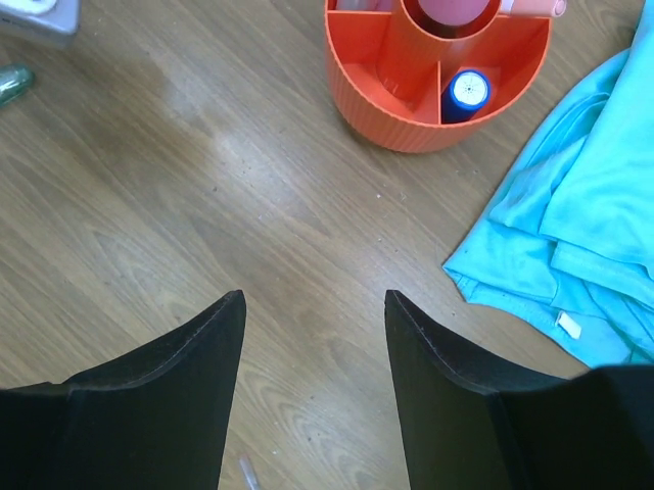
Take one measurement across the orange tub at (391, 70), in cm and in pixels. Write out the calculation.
Physical span ≈ 13.8 cm
Edges: (328, 76), (535, 76)
Span in pixels = 535 - 328 = 207 px
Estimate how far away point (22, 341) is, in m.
0.339
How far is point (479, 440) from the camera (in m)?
0.057
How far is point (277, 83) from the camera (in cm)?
35.1
